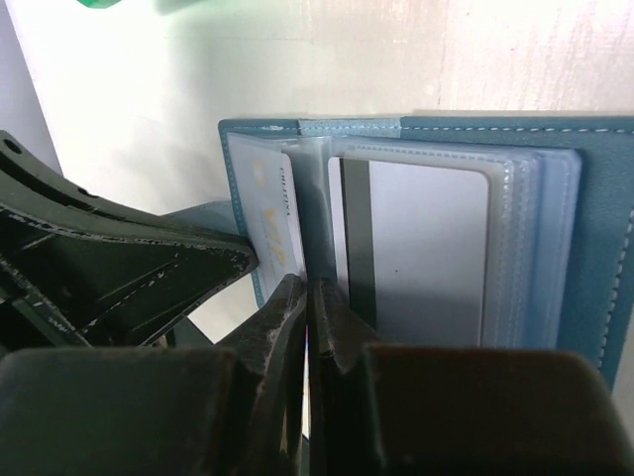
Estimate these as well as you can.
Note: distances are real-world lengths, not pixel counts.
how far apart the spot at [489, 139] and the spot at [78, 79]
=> Straight line: 14.4 inches.
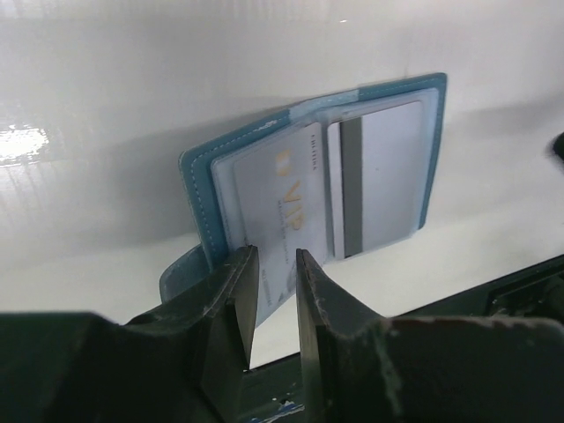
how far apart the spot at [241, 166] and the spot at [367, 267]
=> Straight line: 5.5 inches.
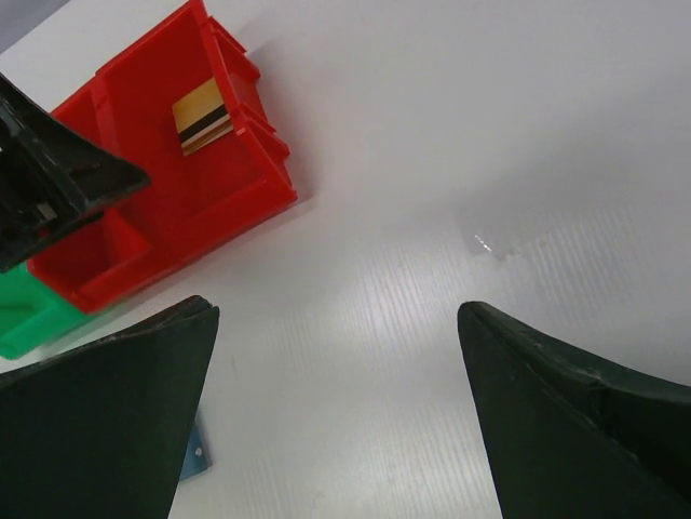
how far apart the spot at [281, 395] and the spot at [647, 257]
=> Straight line: 10.7 inches.
